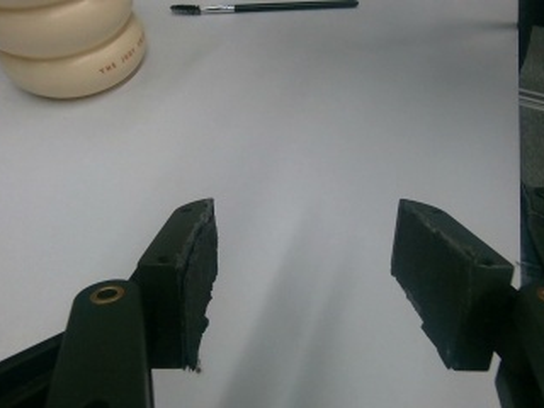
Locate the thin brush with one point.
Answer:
(271, 5)

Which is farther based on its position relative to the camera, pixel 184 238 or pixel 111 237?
pixel 111 237

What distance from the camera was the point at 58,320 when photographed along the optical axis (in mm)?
181

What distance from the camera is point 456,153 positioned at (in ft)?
0.796

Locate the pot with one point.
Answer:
(56, 46)

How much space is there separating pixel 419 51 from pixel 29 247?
312mm

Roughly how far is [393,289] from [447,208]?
6.5cm

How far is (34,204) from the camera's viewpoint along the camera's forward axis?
0.218m

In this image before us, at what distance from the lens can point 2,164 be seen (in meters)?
0.235

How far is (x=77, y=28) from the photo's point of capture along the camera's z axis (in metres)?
0.227

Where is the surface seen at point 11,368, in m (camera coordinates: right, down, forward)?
(-0.043, 0.027, 0.060)

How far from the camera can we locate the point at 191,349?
7.6 cm

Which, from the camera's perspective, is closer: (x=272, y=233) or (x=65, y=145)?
(x=272, y=233)

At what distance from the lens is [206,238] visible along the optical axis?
94 mm

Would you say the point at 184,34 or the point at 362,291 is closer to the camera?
the point at 362,291

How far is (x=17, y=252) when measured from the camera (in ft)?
0.659

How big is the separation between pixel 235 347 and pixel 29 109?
22.3 centimetres

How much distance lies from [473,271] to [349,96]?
22.2cm

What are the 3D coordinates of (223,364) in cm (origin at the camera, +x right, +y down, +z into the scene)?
(-2.2, 7.4, 17.0)
